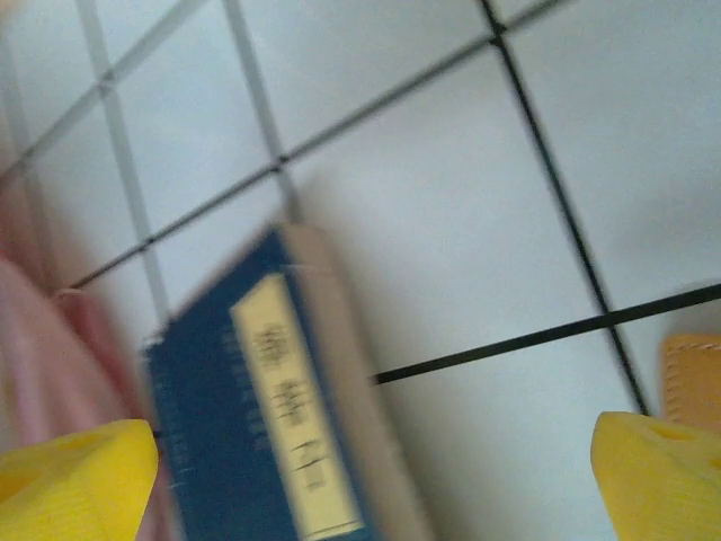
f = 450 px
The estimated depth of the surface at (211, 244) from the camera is 216 mm.
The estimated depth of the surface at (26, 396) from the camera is 221 mm.
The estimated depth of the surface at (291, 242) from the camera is 167 mm.
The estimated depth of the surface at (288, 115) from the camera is 191 mm.
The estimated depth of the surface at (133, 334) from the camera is 249 mm.
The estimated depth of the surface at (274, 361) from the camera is 165 mm.
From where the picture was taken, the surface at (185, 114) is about 223 mm away.
